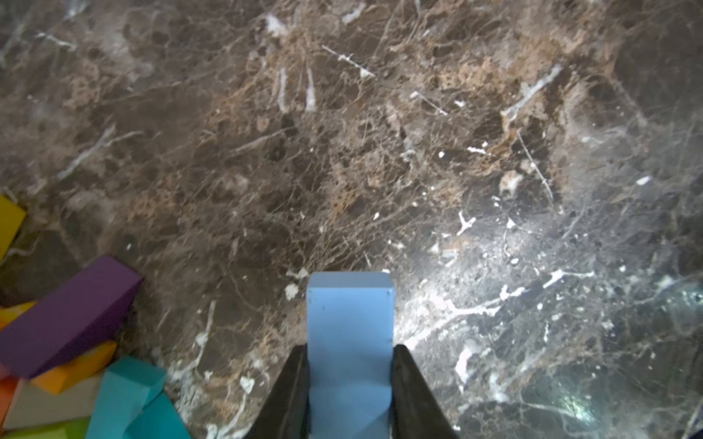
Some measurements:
Estimate the distance that separates the light-blue brick at pixel x=349, y=305 and pixel x=490, y=101.
a) 0.274 meters b) 0.540 meters c) 1.065 meters d) 0.139 meters
d
Which is nearer to us in this shot, the light-blue brick at pixel x=349, y=305 or pixel x=250, y=337?
a) the light-blue brick at pixel x=349, y=305 b) pixel x=250, y=337
a
Camera-to-pixel x=58, y=340 range?
a) 0.125 meters b) 0.226 meters c) 0.069 meters
a
Range to pixel x=256, y=144?
a) 0.036 meters b) 0.093 meters c) 0.148 meters d) 0.058 meters
c
How far is pixel x=74, y=278 from pixel x=361, y=107?
a) 0.190 meters b) 0.353 meters
a
What is the depth value of pixel x=74, y=278?
a) 0.210 meters b) 0.314 meters c) 0.141 meters
c
Determine whether pixel x=490, y=101 is located at a distance greater than 0.1 meters from the camera.
a) No b) Yes
b
